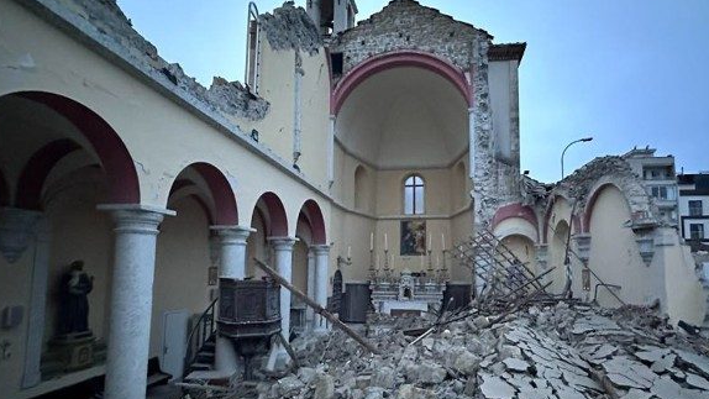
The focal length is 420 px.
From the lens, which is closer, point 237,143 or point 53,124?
point 53,124

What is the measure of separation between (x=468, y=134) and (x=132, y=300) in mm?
14010

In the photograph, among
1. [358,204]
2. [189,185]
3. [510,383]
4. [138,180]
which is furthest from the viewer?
[358,204]

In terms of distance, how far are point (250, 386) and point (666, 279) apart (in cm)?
741

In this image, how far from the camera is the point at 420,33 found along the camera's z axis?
16526mm

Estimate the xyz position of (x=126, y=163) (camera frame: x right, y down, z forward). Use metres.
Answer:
(-2.58, -0.41, 5.02)

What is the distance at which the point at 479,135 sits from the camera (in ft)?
50.4

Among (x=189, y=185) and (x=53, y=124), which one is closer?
(x=53, y=124)

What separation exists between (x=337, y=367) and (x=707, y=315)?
22.0 ft

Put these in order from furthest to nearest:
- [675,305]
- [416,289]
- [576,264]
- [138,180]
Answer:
1. [416,289]
2. [576,264]
3. [675,305]
4. [138,180]

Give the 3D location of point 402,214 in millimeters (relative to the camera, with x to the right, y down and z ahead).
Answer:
(2321, 700, 19728)

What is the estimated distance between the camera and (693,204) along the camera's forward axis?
33879 mm

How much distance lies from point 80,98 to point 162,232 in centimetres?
532

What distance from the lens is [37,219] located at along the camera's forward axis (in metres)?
6.21

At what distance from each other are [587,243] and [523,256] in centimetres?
436

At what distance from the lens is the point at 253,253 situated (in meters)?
12.5

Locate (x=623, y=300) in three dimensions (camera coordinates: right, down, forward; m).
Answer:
(5.81, 2.19, 8.52)

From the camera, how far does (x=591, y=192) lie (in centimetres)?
967

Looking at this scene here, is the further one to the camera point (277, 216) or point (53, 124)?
point (277, 216)

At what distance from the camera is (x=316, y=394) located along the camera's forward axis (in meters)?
5.25

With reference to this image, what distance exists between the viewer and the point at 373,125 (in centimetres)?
1943

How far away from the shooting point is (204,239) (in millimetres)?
10490

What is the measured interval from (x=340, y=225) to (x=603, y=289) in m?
9.29
